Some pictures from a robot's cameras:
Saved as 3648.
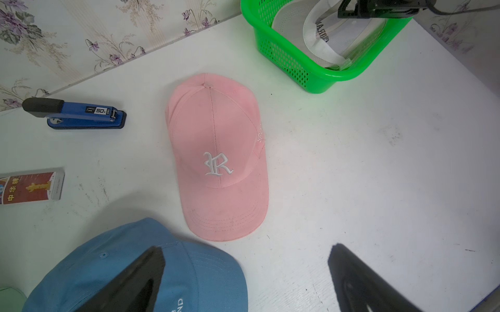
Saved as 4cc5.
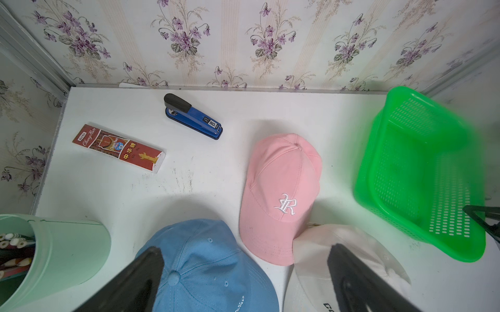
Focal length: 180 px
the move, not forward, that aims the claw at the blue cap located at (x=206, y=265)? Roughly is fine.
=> 2 inches left, 7 inches down.
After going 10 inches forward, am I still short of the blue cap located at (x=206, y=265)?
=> No.
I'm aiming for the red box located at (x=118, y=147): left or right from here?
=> Left.
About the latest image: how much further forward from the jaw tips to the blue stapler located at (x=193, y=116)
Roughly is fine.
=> 14 inches.
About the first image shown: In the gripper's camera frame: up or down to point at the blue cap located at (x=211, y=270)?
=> Down.
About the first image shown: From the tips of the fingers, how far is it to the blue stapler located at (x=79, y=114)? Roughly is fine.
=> 16 inches.
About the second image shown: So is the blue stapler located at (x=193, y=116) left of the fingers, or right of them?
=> Left.
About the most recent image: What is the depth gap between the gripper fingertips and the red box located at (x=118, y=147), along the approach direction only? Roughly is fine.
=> 12 inches.
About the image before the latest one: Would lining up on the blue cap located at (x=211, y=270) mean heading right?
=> No.
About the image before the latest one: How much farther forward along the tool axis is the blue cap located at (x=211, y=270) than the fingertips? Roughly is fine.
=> 4 inches.
